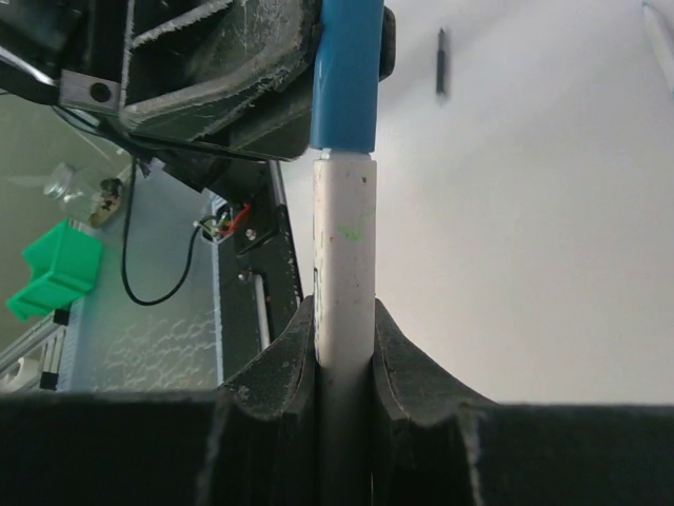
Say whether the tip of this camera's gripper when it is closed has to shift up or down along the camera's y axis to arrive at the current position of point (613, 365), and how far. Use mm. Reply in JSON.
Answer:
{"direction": "down", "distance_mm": 58}

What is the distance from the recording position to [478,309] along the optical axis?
0.37 m

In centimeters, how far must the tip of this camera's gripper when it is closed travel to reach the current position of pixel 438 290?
26.6

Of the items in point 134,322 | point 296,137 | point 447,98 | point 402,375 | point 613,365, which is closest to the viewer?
point 402,375

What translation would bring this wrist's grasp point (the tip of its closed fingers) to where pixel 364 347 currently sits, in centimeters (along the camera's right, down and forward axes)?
(0.3, 0.2, -5.9)

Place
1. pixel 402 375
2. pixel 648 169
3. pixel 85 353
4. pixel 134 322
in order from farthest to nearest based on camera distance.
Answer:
pixel 85 353 → pixel 134 322 → pixel 648 169 → pixel 402 375

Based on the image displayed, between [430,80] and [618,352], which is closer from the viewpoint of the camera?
[618,352]

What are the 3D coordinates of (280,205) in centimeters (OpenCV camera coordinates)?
(-7.2, -6.1, 58.4)

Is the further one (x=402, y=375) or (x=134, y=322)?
(x=134, y=322)

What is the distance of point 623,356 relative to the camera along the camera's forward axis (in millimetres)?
294

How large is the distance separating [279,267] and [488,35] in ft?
1.15

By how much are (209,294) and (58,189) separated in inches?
17.57

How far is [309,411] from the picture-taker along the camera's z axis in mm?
74

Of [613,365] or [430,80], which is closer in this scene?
[613,365]

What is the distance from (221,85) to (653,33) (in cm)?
42.4

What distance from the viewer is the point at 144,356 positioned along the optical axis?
629 millimetres

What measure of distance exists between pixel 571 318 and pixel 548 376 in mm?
45

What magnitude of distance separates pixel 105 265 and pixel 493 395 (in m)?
0.73

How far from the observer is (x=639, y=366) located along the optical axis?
28.6 centimetres

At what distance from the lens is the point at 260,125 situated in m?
0.12

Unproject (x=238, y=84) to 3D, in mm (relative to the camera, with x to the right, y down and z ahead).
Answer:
(-21, -36, 99)

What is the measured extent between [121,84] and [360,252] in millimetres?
101

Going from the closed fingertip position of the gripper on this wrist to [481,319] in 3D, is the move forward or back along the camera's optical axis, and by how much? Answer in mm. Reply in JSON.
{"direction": "forward", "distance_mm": 214}

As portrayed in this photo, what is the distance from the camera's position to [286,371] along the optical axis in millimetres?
86

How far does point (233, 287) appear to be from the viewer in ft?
1.88

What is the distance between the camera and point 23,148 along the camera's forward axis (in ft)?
3.46

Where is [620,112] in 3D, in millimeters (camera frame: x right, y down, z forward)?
(234, -116, 364)
